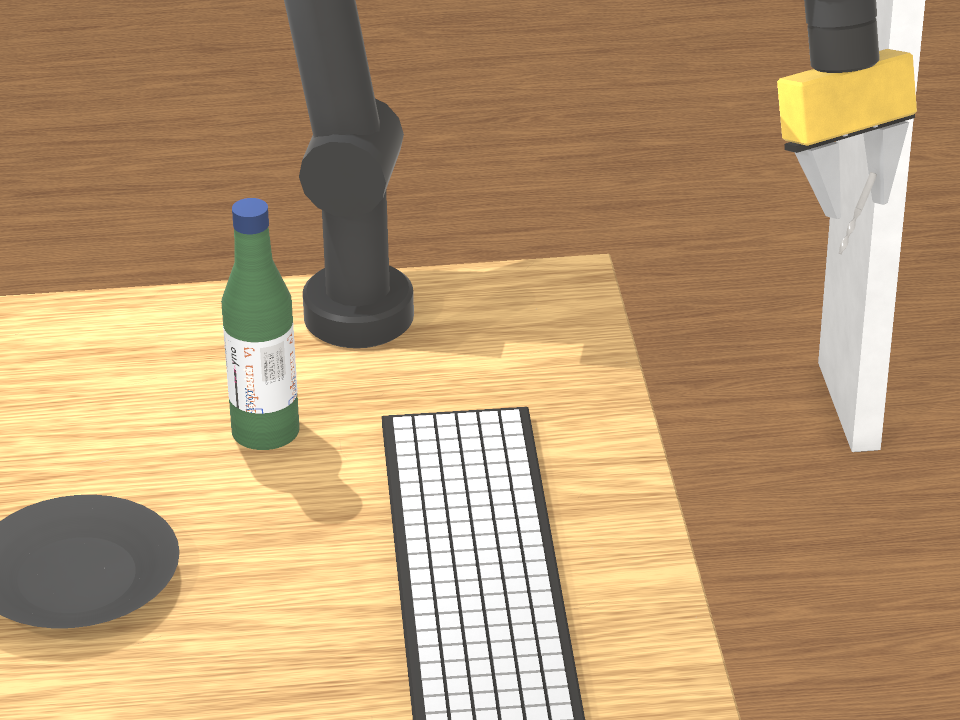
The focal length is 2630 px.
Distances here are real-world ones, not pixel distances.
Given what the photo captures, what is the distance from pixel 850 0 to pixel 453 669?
66.1 cm

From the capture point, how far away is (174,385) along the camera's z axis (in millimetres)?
2375

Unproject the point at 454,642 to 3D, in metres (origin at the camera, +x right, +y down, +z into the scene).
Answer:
(-0.020, 0.222, 2.063)

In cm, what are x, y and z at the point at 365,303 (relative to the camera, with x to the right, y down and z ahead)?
(-10.5, -5.2, 241.4)

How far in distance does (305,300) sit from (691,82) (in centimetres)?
234.8

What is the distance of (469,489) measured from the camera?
7.285 feet

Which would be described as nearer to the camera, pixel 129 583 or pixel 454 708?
pixel 454 708

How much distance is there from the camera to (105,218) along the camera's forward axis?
4.320 m

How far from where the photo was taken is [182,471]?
2272 mm

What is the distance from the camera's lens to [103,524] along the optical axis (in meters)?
2.198

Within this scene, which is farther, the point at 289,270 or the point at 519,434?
the point at 289,270

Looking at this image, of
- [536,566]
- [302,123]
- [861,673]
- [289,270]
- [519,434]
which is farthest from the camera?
[302,123]

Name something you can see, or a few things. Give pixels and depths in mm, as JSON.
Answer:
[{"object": "bottle", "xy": [259, 337], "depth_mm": 2226}, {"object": "plate", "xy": [82, 560], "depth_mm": 2169}]

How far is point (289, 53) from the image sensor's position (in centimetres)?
477.1

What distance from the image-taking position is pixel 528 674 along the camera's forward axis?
203.2 centimetres

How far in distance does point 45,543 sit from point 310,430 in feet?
0.872

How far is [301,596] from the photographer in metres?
2.136

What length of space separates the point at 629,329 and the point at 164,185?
6.853ft
